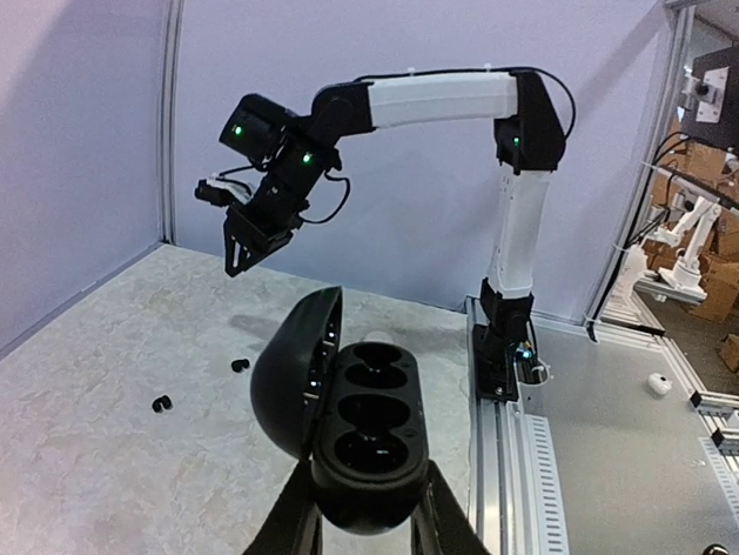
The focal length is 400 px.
As seen in the photo, which lies farther from the camera: the spot at (274, 225) or the spot at (344, 161)?
=> Of the pair the spot at (274, 225) and the spot at (344, 161), the one farther out is the spot at (344, 161).
Need depth of the spot at (546, 432) from the camera. No need to be exact.
=> The estimated depth of the spot at (546, 432) from the camera is 52 cm.
Guess how far the spot at (541, 327) is from the lens. No need to be exact.
=> Measured from the camera, the spot at (541, 327) is 79 cm away.
Of the spot at (266, 482) and the spot at (624, 139), which has the smaller depth?
=> In this photo, of the spot at (266, 482) and the spot at (624, 139), the one closer to the camera is the spot at (266, 482).
how far between the spot at (546, 432) and the spot at (541, 327)
No need to be exact.
=> Measured point to point, the spot at (546, 432) and the spot at (541, 327) are 31 cm apart.
Range to the spot at (664, 194)? No need to be exact.
=> The depth of the spot at (664, 194) is 72 cm.
Give me the direct distance from the spot at (266, 482) to the spot at (624, 139). No need to be exact.
=> A straight line from the spot at (266, 482) to the spot at (624, 139) would be 82 cm long.
